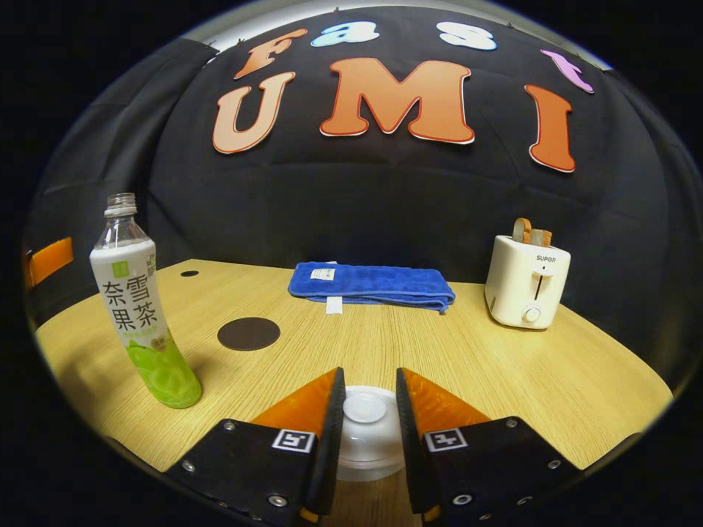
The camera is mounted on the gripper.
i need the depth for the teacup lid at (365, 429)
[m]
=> Somewhere near 0.107 m.
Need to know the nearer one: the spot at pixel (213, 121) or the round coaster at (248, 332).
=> It looks like the round coaster at (248, 332) is nearer.
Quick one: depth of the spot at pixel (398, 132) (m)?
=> Approximately 0.498 m.
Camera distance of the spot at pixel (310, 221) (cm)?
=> 62.1 cm.
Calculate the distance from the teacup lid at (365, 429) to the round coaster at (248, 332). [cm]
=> Straight line: 27.8 cm.
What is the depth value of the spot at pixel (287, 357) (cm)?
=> Its depth is about 27.8 cm.
